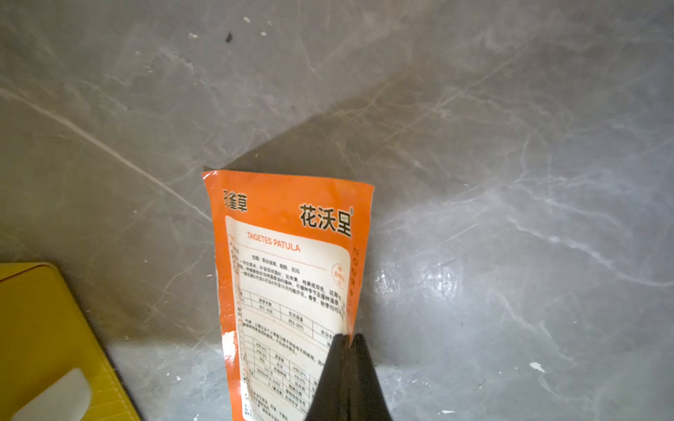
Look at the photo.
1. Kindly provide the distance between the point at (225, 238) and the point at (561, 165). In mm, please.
176 mm
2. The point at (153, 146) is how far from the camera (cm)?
13.6 cm
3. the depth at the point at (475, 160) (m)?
0.112 m
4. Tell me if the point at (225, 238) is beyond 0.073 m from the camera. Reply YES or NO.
YES
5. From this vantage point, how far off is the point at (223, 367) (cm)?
18.9 cm
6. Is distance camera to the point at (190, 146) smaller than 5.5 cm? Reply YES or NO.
NO
